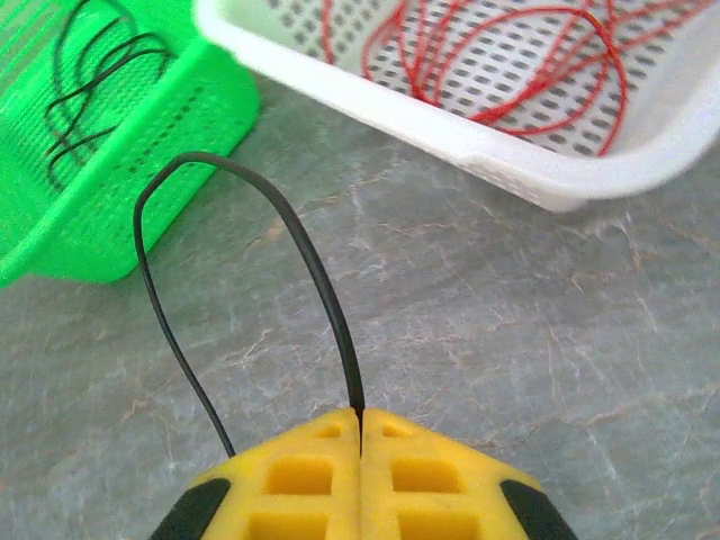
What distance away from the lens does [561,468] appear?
20.6cm

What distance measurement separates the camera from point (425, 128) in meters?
0.170

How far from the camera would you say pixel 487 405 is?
0.740 feet

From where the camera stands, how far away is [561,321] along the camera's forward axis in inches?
8.96

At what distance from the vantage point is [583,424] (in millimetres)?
209

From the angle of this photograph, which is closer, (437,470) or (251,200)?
(437,470)

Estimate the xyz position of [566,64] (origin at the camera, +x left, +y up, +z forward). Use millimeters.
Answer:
(-124, 123, 267)

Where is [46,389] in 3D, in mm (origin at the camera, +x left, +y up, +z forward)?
(240, -93, 328)

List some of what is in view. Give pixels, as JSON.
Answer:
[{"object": "cable", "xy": [317, 280]}]

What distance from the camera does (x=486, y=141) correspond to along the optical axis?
0.158 metres

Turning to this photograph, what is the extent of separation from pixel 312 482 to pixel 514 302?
0.190 m

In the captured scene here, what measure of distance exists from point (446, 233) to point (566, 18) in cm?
16.1

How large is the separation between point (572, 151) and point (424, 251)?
0.331 feet

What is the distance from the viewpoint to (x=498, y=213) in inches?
10.16

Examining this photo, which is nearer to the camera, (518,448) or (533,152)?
(533,152)

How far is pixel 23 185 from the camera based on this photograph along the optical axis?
0.409 m

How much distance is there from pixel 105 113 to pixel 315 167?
0.798 ft

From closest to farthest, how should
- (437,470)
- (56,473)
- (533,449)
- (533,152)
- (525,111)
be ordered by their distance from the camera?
(437,470) < (533,152) < (533,449) < (525,111) < (56,473)
